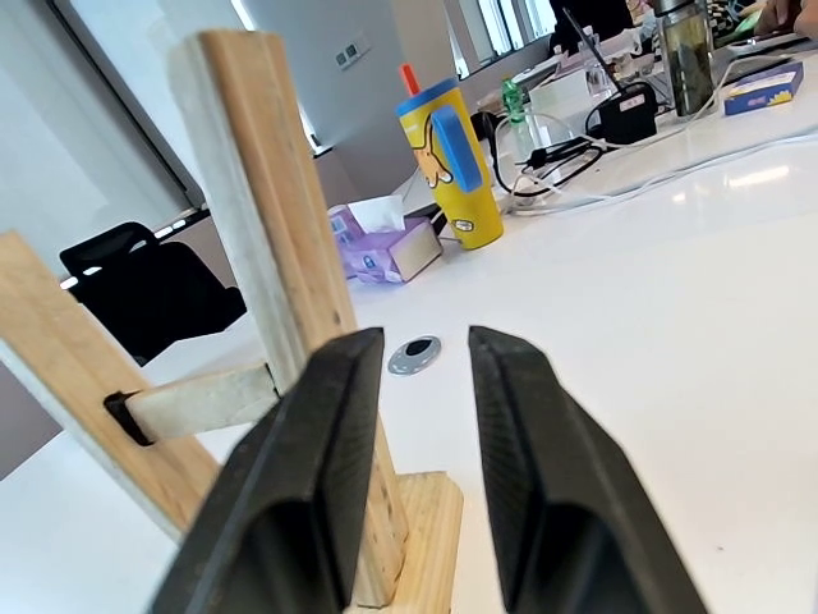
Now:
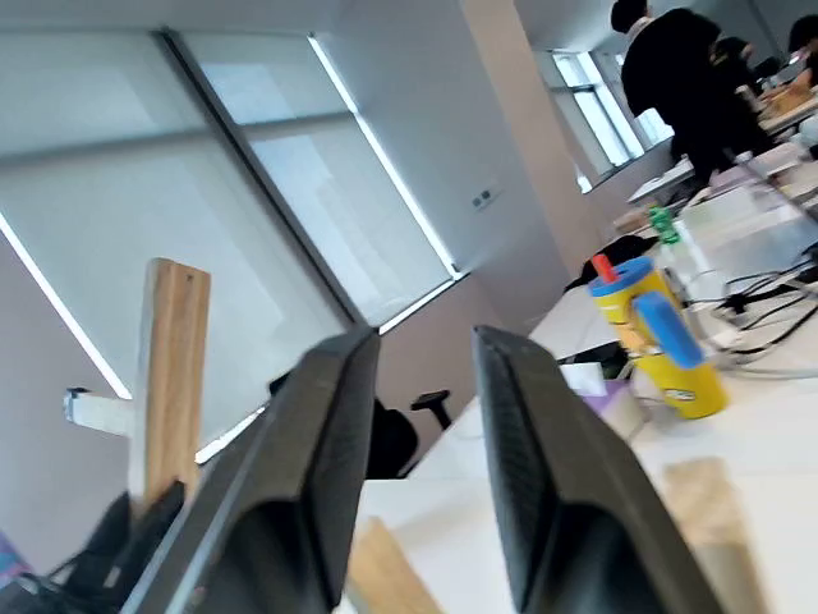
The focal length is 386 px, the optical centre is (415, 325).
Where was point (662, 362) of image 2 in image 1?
[452, 191]
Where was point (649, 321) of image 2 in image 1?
[442, 141]
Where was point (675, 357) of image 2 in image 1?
[459, 182]
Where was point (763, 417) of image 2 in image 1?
[523, 240]
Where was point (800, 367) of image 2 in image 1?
[563, 204]
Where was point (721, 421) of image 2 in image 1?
[494, 247]
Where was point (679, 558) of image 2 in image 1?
on the gripper
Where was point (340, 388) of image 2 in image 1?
on the gripper
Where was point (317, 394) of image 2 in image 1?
on the gripper
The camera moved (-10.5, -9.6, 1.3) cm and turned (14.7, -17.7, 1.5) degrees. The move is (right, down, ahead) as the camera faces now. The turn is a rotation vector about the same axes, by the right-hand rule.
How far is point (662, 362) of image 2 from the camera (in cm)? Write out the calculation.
Same point in image 1: (452, 191)
Lens distortion: small
Without the rotation = (452, 191) rotated by (-14.7, 17.7, -1.5) degrees = (573, 287)
Shift in x = 573 - 662 = -89 px
Pixels from centre = 573 - 415 = 158 px
Depth = (focal length * move right - pixels from centre * move ahead) / shift = (386 * (-10.5) - 158 * 1.3) / (-89) = (-4053 - 205.4) / (-89) = -4258.4 / (-89) = 47.8 cm
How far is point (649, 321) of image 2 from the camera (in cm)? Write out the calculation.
Same point in image 1: (442, 141)
Lens distortion: small
Without the rotation = (442, 141) rotated by (-14.7, 17.7, -1.5) degrees = (558, 242)
Shift in x = 558 - 649 = -91 px
Pixels from centre = 558 - 415 = 143 px
Depth = (focal length * move right - pixels from centre * move ahead) / shift = (386 * (-10.5) - 143 * 1.3) / (-91) = (-4053 - 185.9) / (-91) = -4238.9 / (-91) = 46.6 cm
